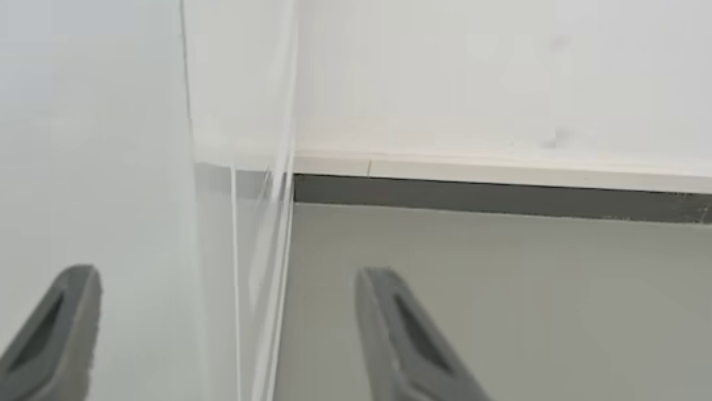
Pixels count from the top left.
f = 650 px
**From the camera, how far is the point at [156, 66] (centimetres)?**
13.2 cm or so.

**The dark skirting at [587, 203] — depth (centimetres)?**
Close to 86.2 cm.

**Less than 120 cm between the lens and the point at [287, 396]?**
Yes

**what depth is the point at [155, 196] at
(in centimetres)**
It's about 14.9 cm away.

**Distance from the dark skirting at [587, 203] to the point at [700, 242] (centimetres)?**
~13.2 cm

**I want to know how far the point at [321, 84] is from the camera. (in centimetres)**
I'd say 79.1 cm.

